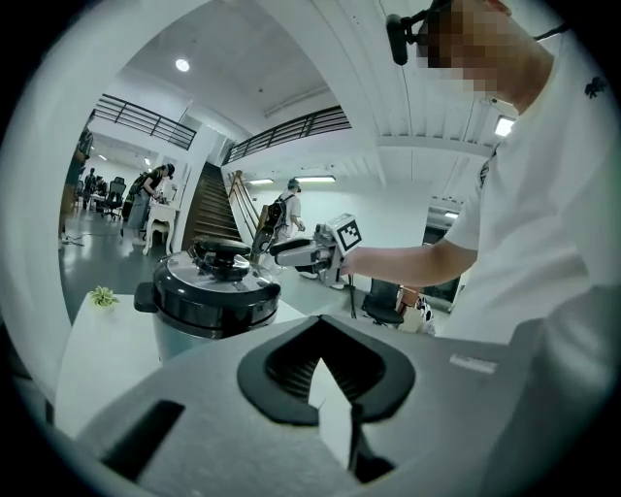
the point at (357, 185) z-depth: 3.28 metres
depth to the point at (362, 169): 2.92 metres
camera depth of the point at (388, 305): 2.02 metres
